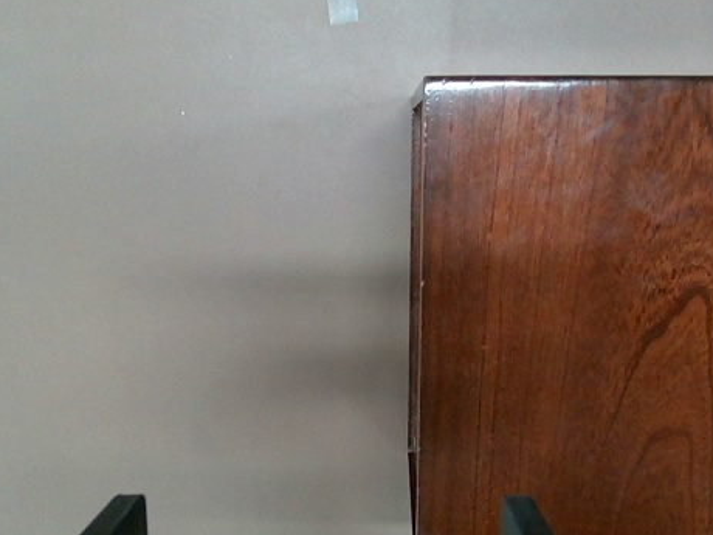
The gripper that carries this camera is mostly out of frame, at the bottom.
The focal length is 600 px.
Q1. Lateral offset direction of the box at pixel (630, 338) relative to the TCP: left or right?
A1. right

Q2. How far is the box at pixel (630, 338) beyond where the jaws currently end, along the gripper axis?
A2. roughly 7.3in

